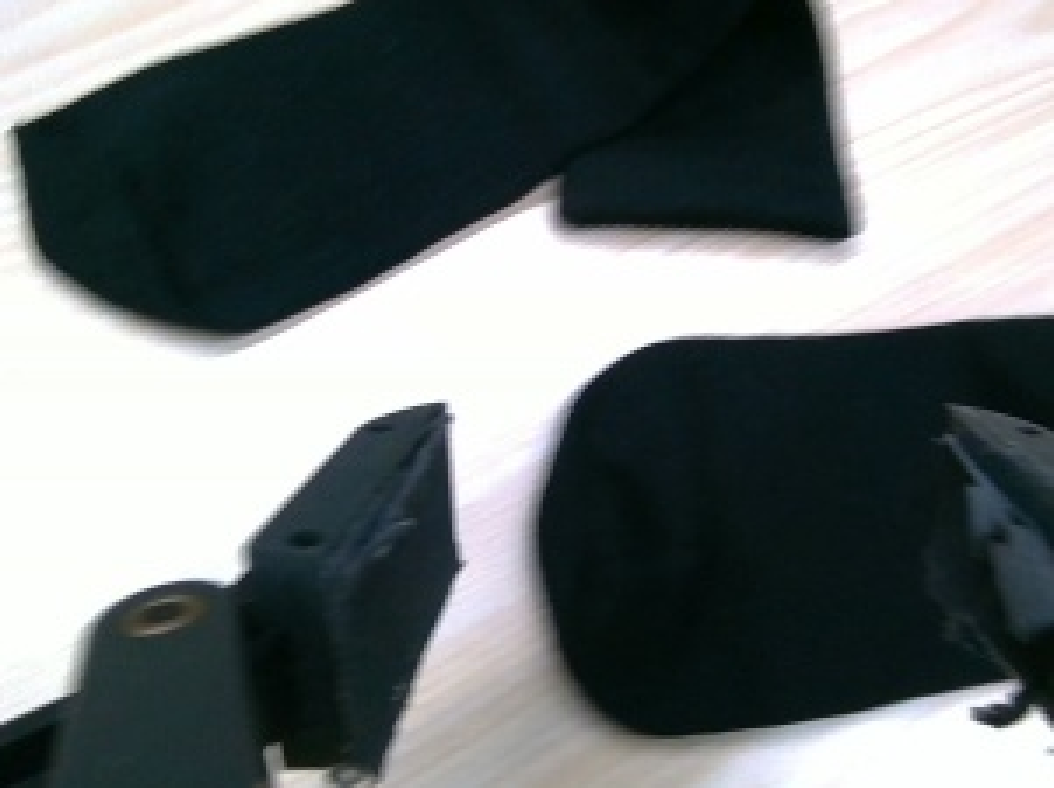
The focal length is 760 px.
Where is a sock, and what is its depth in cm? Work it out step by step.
Pixel: (260, 169)
Edge pixels: (28, 211), (809, 82)
Apparent span = sqrt((809 - 28)^2 + (211 - 82)^2) = 792 px
Physical span ≈ 19.6 cm
Depth = focal length * physical span / apparent span = 760 * 19.6 / 792 = 18.8 cm
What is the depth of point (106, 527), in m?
0.14
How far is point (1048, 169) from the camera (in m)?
0.21
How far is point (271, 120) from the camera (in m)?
0.19
